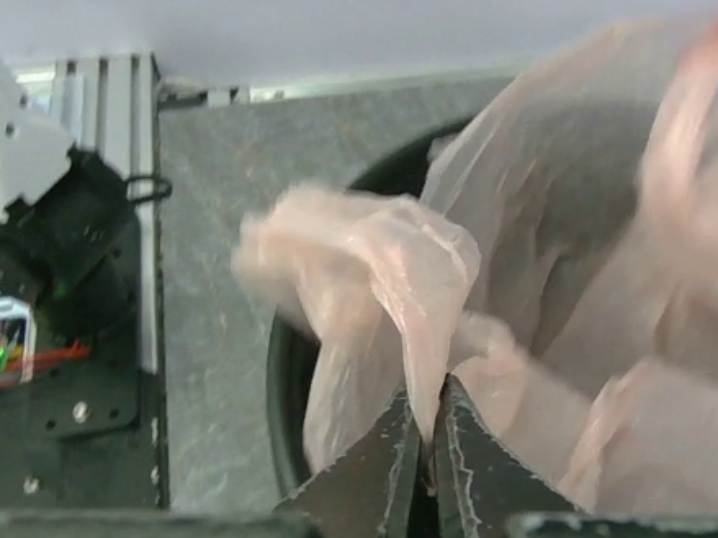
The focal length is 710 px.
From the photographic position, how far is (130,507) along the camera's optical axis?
1.484 feet

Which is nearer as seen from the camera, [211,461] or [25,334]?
[211,461]

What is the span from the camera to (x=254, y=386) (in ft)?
1.660

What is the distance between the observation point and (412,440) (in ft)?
0.336

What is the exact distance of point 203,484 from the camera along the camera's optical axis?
1.514ft

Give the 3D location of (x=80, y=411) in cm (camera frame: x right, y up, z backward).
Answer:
(-18.1, -9.5, -48.3)

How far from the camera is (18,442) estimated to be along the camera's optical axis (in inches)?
18.77

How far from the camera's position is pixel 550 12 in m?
0.765

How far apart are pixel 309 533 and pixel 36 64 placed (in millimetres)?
786

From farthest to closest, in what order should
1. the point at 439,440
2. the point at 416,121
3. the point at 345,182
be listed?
the point at 416,121, the point at 345,182, the point at 439,440

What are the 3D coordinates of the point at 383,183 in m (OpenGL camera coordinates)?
(0.010, 0.030, -0.257)

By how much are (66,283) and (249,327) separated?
135 mm

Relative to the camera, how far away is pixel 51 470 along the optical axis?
18.31 inches

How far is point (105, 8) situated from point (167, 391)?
0.394 meters

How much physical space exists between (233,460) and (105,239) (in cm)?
16.2

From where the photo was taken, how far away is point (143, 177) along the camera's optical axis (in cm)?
58.5

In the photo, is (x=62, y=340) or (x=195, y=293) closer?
(x=62, y=340)

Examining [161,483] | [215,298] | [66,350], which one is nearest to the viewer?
[161,483]

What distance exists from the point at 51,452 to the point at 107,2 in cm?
43.0

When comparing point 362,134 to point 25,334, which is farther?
point 362,134

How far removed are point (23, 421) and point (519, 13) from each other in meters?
0.611

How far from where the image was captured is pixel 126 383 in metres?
0.498

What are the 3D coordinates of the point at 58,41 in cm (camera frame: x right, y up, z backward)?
(-28.4, 21.6, -72.2)
